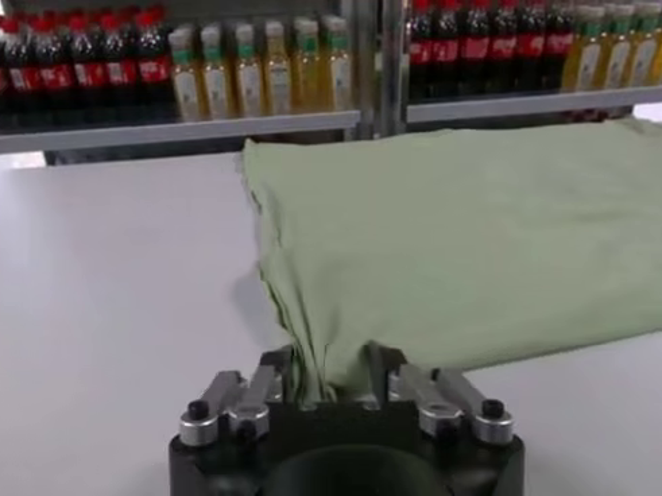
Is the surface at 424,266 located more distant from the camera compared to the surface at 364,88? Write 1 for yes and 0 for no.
0
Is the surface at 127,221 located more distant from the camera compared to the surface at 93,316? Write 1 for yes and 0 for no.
1
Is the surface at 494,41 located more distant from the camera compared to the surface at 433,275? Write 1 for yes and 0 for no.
1
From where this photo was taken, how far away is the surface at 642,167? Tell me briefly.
Somewhere near 48.5 centimetres.
